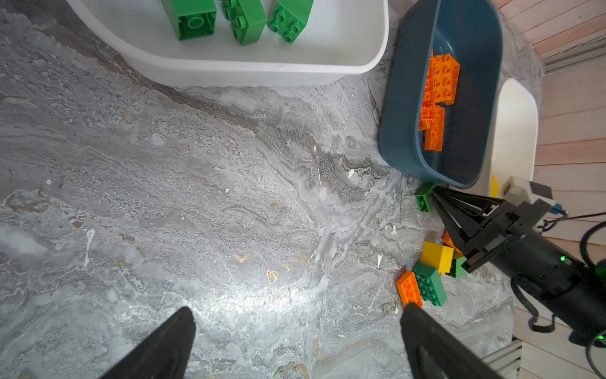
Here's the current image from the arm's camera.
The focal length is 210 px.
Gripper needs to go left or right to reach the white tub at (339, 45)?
Hmm, right.
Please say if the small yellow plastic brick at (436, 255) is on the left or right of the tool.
Confirmed: right.
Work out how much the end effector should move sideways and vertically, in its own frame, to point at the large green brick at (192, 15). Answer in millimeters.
In the gripper's frame, pointing the fingers straight at the large green brick at (192, 15) calls for a shift of 77 mm to the left and 131 mm up.
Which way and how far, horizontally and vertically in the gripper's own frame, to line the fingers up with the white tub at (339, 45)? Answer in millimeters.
The in-plane displacement from the gripper axis to the white tub at (339, 45) amounts to 55 mm to the right and 124 mm up.
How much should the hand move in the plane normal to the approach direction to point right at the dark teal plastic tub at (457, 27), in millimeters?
In the tool frame, pointing the fingers straight at the dark teal plastic tub at (457, 27) calls for a shift of 253 mm to the right and 159 mm up.
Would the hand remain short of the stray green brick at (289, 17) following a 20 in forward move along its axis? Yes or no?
No.
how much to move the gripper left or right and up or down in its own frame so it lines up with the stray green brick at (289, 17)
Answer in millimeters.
The in-plane displacement from the gripper axis to the stray green brick at (289, 17) amounts to 4 mm to the left and 139 mm up.
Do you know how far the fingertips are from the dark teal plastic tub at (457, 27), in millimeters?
My estimate: 449 mm.
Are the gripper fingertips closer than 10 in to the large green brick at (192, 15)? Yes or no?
Yes.
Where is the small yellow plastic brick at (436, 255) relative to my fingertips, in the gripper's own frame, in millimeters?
Go 228 mm to the right, 145 mm down and 199 mm forward.
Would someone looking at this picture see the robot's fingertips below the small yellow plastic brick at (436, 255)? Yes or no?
Yes.
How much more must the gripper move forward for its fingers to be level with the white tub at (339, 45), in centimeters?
Approximately 23.7 cm.
